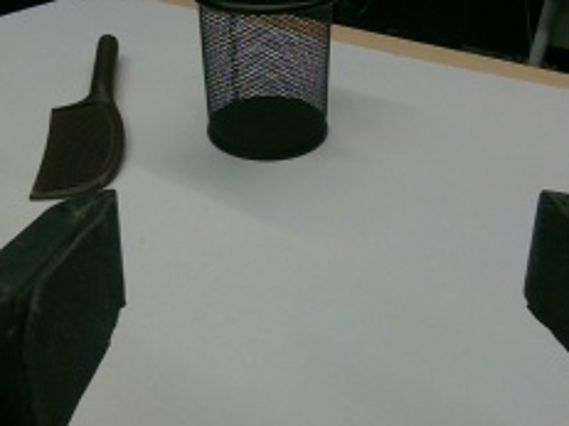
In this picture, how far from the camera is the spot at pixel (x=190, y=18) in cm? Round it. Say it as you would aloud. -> fifty-six centimetres
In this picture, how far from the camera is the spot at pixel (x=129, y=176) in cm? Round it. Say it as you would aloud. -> thirty-three centimetres
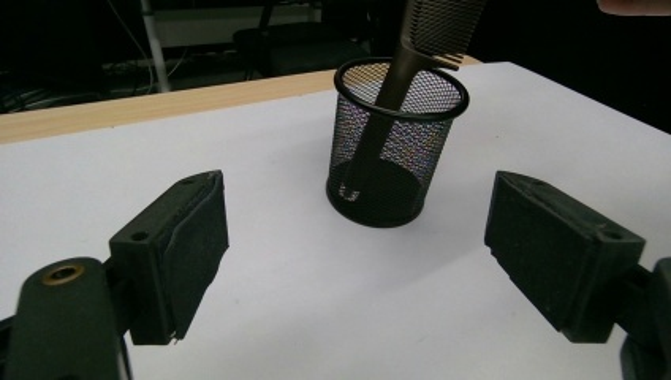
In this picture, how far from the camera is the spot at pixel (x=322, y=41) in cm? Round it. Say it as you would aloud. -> one hundred fifteen centimetres
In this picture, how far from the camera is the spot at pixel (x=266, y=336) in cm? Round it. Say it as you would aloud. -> nineteen centimetres
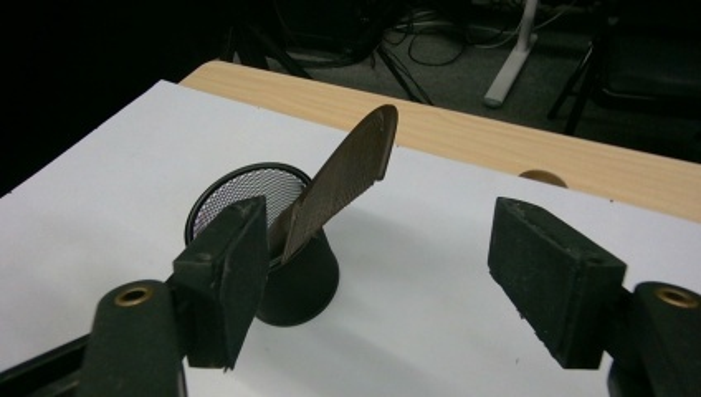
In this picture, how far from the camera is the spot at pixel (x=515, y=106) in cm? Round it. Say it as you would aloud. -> one hundred thirty-three centimetres
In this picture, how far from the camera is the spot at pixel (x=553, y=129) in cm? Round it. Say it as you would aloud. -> one hundred twenty-three centimetres
